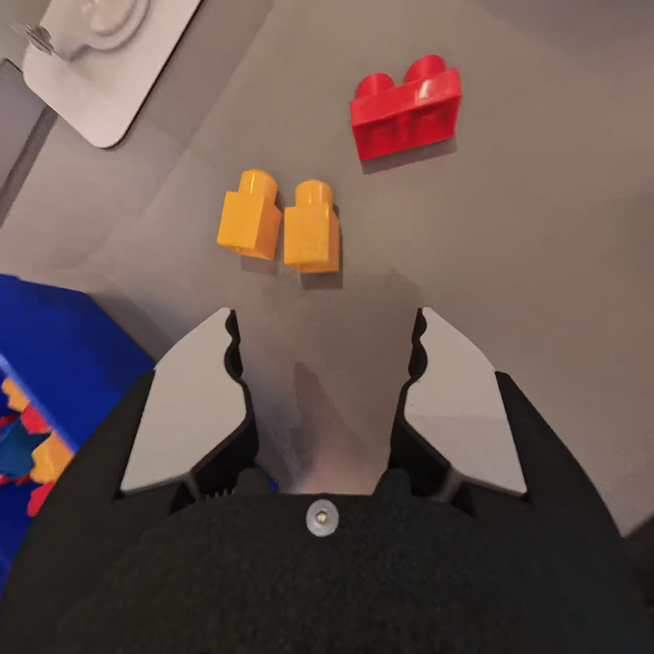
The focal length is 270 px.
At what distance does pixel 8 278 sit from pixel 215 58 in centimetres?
24.5

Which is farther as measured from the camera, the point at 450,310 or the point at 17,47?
the point at 17,47

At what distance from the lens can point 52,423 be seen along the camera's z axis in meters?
0.141

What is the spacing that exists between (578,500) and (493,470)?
0.015 metres

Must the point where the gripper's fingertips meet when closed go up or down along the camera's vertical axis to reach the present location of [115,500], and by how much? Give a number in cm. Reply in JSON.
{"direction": "down", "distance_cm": 4.4}

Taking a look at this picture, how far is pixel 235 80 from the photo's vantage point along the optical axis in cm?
23.0

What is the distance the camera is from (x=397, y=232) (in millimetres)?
196

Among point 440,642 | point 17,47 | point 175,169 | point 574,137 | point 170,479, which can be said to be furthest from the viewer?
point 17,47

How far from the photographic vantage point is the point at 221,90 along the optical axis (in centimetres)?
23.3

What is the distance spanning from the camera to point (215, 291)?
23.5 centimetres

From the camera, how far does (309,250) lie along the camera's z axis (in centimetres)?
18.0

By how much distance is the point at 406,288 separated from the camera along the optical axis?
0.640 feet

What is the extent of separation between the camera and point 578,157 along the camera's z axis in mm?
168

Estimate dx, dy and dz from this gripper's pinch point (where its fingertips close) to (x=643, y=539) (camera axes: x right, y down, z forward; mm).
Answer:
(201, 144, 30)

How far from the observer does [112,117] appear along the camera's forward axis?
10.20 inches

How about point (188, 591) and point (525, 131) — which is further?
point (525, 131)

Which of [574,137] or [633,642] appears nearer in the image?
[633,642]

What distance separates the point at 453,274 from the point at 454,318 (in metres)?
0.030

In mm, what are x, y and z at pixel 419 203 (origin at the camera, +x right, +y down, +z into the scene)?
(65, -87, 192)

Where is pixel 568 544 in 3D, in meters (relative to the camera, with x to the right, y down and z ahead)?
(0.043, 0.039, 0.049)

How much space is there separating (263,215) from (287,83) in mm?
117

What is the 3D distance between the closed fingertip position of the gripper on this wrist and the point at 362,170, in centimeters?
12.4

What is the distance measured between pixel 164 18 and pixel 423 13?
0.225 m

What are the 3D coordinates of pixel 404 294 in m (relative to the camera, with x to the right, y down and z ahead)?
(0.055, -0.023, 0.195)

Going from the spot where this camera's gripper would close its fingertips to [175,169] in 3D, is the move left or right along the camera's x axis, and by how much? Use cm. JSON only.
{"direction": "left", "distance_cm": 13.5}

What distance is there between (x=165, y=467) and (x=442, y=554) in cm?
5.7

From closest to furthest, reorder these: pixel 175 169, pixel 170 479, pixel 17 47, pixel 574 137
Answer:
pixel 170 479 < pixel 574 137 < pixel 175 169 < pixel 17 47
